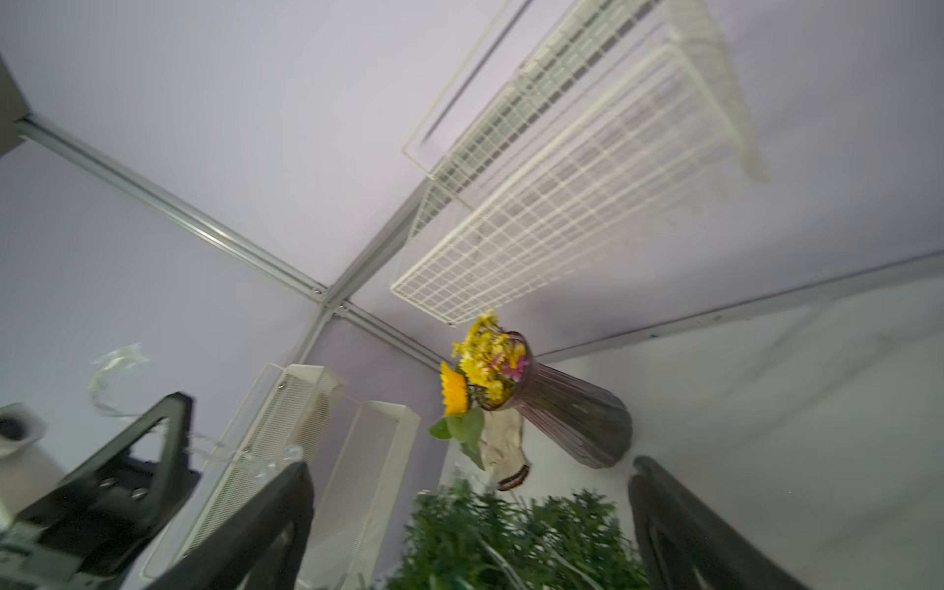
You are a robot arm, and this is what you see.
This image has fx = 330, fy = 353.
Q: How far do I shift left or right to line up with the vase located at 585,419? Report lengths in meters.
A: 0.153 to the right
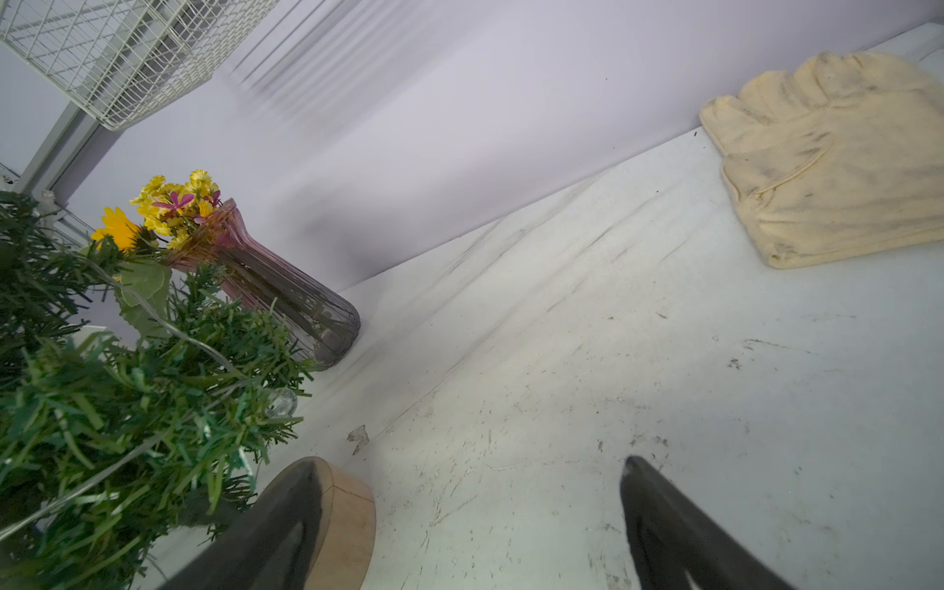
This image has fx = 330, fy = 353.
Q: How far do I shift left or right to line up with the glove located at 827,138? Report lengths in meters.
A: 0.286 to the right
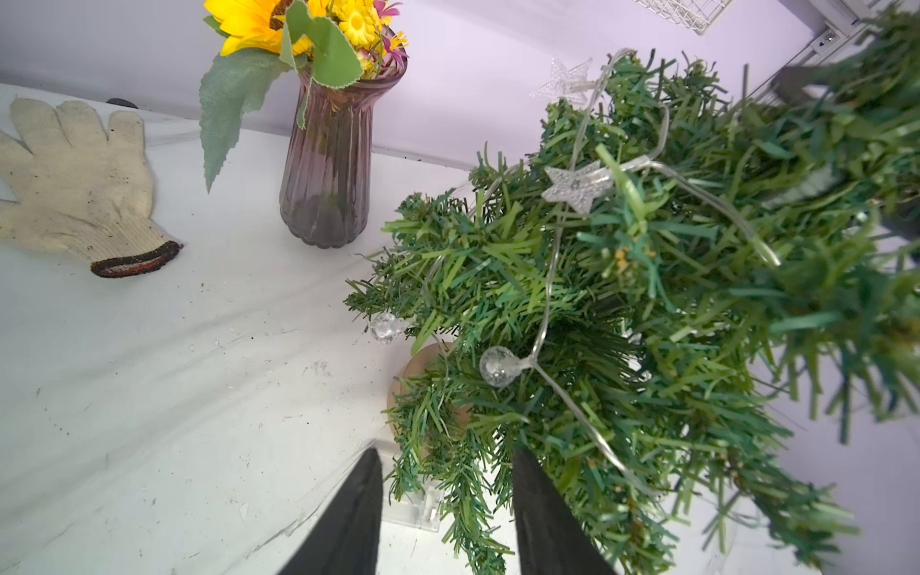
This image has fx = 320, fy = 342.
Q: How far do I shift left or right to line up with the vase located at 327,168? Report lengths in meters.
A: 0.120 to the left
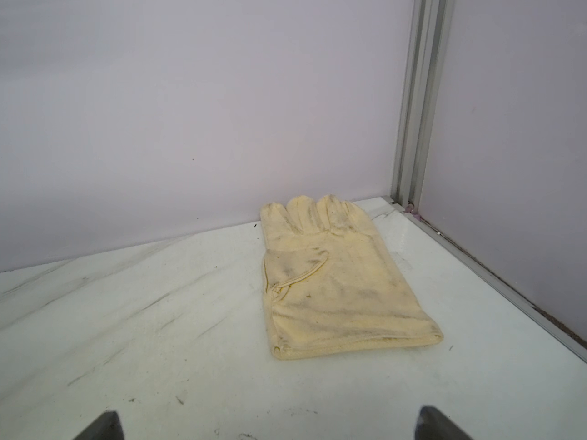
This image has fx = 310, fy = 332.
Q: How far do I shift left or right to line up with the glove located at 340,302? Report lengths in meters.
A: 0.066 to the right
